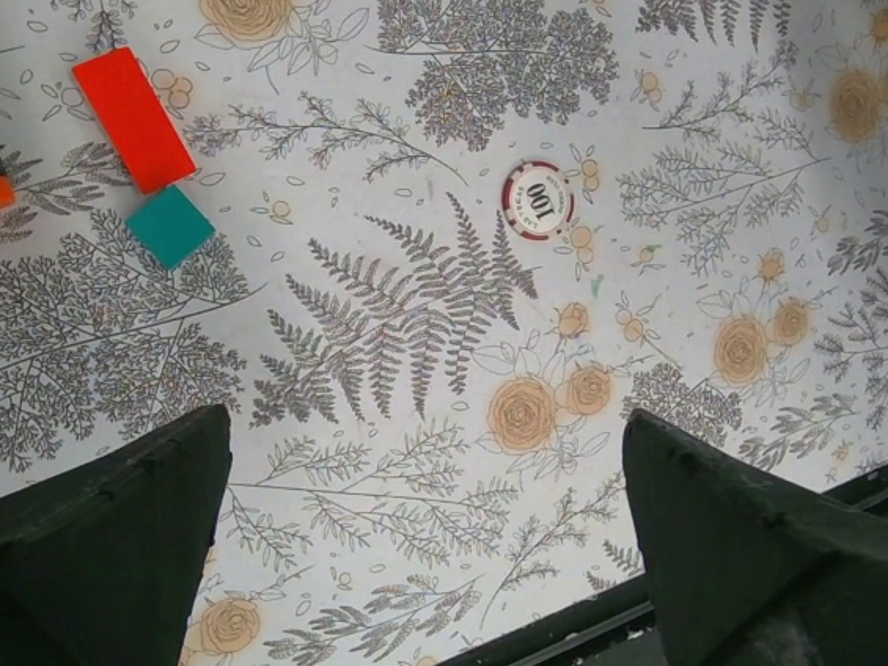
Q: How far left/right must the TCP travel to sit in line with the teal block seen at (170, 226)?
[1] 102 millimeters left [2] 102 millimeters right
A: 1
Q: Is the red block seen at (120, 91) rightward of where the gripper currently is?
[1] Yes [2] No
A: 2
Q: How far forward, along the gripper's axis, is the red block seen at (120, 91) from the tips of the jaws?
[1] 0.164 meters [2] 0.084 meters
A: 1
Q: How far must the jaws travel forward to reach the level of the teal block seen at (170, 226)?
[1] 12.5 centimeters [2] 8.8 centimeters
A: 1
